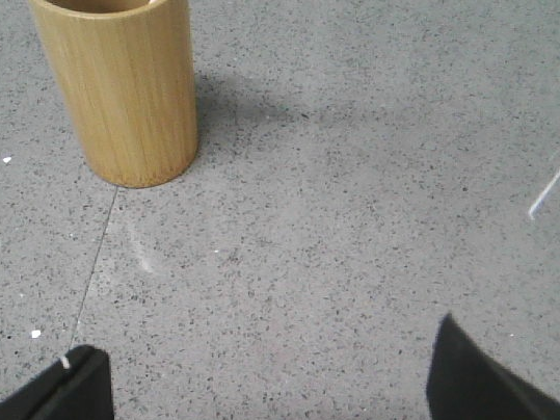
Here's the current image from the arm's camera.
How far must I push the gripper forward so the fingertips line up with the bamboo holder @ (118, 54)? about 6.8in
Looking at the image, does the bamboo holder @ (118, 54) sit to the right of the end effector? nope
